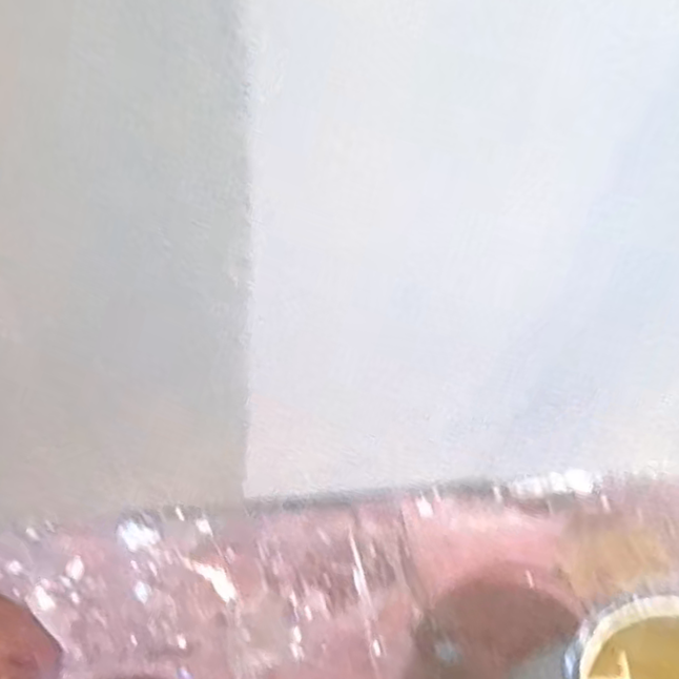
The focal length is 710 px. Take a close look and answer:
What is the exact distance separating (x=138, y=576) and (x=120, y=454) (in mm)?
129

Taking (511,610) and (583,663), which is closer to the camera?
(583,663)

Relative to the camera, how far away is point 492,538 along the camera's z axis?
76.8 centimetres

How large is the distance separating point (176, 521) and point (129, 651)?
0.14 metres

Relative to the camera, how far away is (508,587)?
734 millimetres

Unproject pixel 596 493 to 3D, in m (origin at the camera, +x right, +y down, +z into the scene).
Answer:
(0.287, 0.179, 0.817)

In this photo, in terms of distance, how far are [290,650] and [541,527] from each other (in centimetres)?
31.2

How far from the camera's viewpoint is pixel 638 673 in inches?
25.76

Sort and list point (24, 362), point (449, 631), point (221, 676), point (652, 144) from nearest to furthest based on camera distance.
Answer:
1. point (652, 144)
2. point (24, 362)
3. point (221, 676)
4. point (449, 631)

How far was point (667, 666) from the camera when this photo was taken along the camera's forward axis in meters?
0.65

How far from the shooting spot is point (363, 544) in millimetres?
736

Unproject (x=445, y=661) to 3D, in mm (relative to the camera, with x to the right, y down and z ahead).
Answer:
(107, 325, 677)

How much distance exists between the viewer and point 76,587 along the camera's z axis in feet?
2.17

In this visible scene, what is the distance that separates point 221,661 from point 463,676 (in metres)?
0.24

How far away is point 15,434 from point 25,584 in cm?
15.9

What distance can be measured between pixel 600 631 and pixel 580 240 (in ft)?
0.95

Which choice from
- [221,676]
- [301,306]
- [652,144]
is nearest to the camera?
[652,144]

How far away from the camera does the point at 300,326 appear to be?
0.53 metres

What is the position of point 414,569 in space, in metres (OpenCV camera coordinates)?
(0.079, 0.245, 0.732)

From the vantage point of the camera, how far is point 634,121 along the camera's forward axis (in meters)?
0.44

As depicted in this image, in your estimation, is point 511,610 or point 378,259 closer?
point 378,259

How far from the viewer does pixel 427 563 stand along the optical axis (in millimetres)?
738
